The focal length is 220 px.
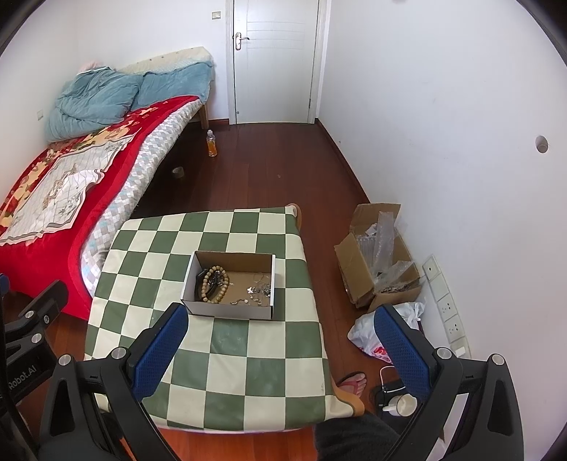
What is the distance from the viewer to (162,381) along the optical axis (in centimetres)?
32.1

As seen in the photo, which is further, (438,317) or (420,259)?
(420,259)

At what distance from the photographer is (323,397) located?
1.084ft

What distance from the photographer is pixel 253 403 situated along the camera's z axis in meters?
0.318

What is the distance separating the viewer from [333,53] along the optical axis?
151.4cm

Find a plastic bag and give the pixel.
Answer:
(370, 332)

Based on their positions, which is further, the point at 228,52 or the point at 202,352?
the point at 228,52

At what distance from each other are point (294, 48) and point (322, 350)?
93.55 inches

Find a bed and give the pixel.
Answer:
[64, 183]

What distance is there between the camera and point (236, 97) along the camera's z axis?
78.70 inches

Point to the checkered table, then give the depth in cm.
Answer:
[228,361], 37.1 cm

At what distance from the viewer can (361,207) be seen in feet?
2.951

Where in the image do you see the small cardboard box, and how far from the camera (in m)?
[230,285], 0.489 m

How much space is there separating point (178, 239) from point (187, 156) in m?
1.450

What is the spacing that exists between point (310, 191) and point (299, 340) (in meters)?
1.158

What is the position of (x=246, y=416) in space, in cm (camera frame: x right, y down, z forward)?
(-6.6, 33.4, 29.9)

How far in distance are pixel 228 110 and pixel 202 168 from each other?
942 mm

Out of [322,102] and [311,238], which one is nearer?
[311,238]

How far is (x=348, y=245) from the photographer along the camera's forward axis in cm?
94.8

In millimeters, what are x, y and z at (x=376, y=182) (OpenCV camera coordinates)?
(534, -279, 1193)

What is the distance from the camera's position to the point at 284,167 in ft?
5.377
